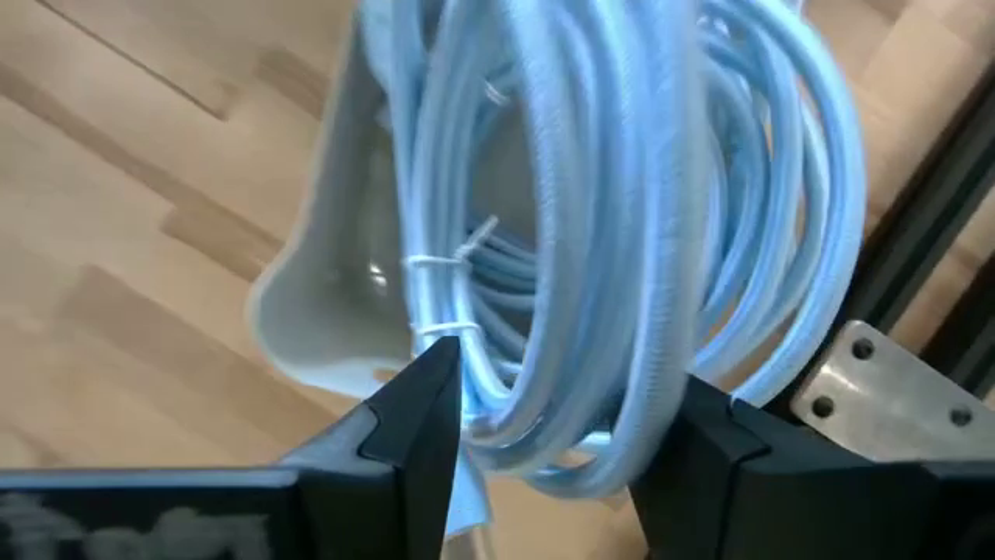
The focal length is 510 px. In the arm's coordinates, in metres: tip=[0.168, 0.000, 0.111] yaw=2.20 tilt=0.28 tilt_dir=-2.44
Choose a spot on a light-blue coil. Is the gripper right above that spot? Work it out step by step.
Light-blue coil: pixel (624, 234)
Spot straight below the gripper: (543, 363)
Error right in the picture ≈ 0.010 m
Error up in the picture ≈ 0.027 m
Picture right, in the arm's axes = (cos(yaw), sin(yaw)) = (cos(2.20), sin(2.20)) = (-0.589, 0.808)
Picture up, in the arm's axes = (-sin(yaw), cos(yaw)) = (-0.808, -0.589)
Move = error right × picture right + error up × picture up = 0.010 × (-0.589, 0.808) + 0.027 × (-0.808, -0.589) = (-0.028, -0.008) m
New position = tip + move = (0.168, 0.000) + (-0.028, -0.008) = (0.140, -0.008) m
Length of the move = √((-0.028)² + (-0.008)²) = 0.029 m
Lined up (within 0.02 m)? 0.029 ≥ 0.02, so no
